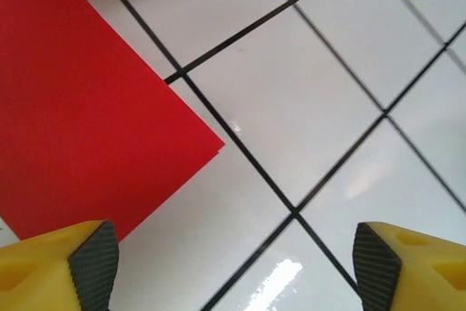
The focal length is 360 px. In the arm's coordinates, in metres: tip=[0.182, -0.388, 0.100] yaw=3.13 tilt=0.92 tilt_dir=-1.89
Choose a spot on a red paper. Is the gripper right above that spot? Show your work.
Red paper: pixel (66, 132)
Going straight down, the gripper lands at: (164, 247)
Offset right in the picture ≈ -0.052 m
Offset up in the picture ≈ 0.049 m
Picture right, in the arm's axes = (cos(yaw), sin(yaw)) = (cos(3.13), sin(3.13)) = (-1.000, 0.012)
Picture up, in the arm's axes = (-sin(yaw), cos(yaw)) = (-0.012, -1.000)
Move = offset right × picture right + offset up × picture up = -0.052 × (-1.000, 0.012) + 0.049 × (-0.012, -1.000) = (0.051, -0.050) m
Target = tip + move = (0.182, -0.388) + (0.051, -0.050) = (0.233, -0.438) m
Length of the move = √(0.051² + (-0.050)²) = 0.071 m
Lined up (within 0.02 m)? 0.071 ≥ 0.02, so no
